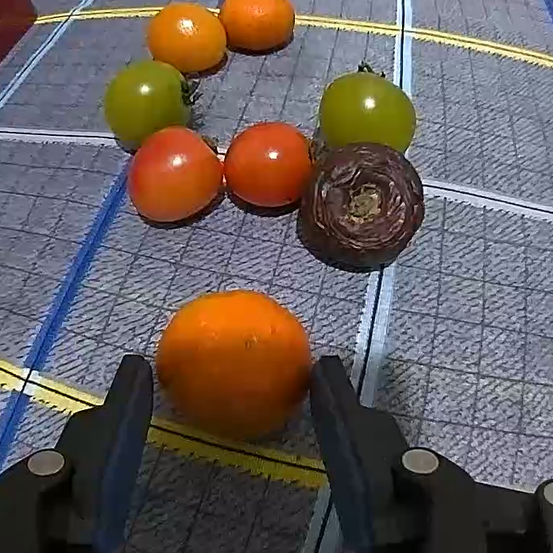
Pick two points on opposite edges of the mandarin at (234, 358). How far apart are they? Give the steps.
True size ≈ 3.8 cm
Edges: (214, 434), (252, 291)
Size in pixels = √((252 − 214)² + (434 − 291)²) = 148 px
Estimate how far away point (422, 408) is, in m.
0.129
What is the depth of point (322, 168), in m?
0.149
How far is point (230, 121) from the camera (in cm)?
20.5
